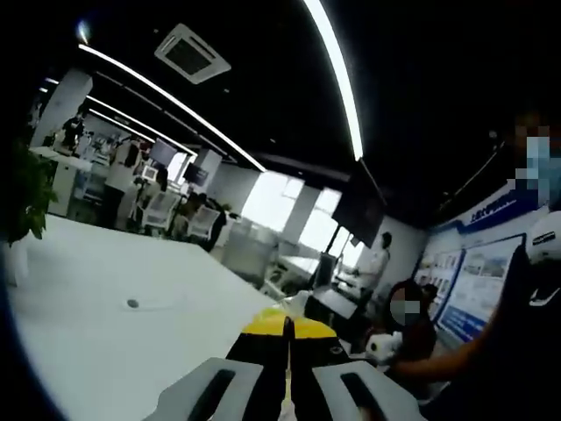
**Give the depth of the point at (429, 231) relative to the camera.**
3837 millimetres

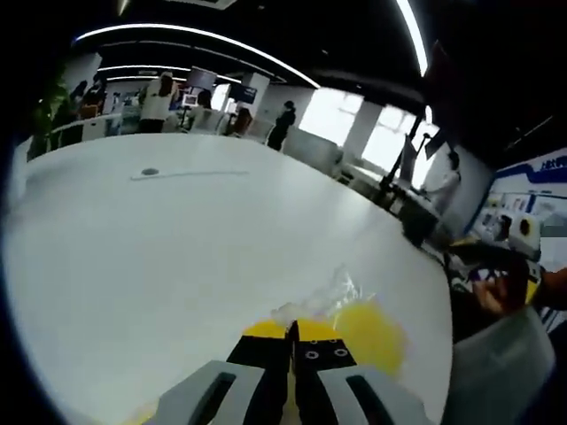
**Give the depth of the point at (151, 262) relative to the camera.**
144 millimetres

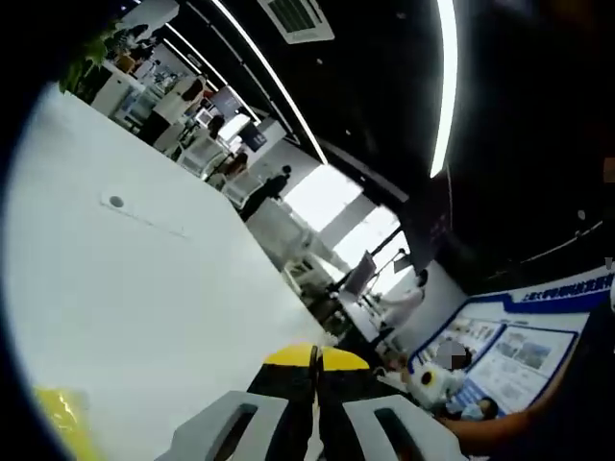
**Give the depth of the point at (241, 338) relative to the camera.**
357 millimetres

